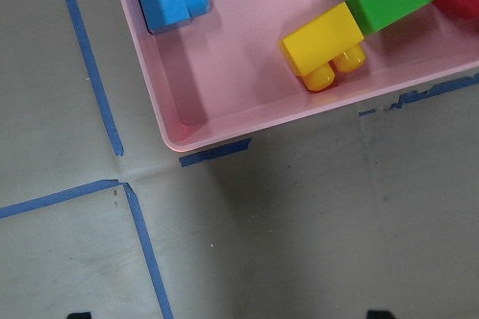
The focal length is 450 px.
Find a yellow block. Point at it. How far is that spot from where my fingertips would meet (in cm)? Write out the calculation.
Where the fingertips would meet: pixel (231, 316), depth ≈ 16.0 cm
Yellow block: pixel (332, 34), depth ≈ 39.4 cm
Forward = object depth − fingertip depth = 39.4 − 16.0 = 23.4 cm
Right of the fingertips ≈ 10.7 cm
Down from the fingertips ≈ -16.6 cm
Straight-line distance = √(forward² + right² + down²) = √(23.4² + 10.7² + (-16.6)²) = 30.6 cm
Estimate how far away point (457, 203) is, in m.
0.45
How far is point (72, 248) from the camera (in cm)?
45.5
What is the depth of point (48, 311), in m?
0.46
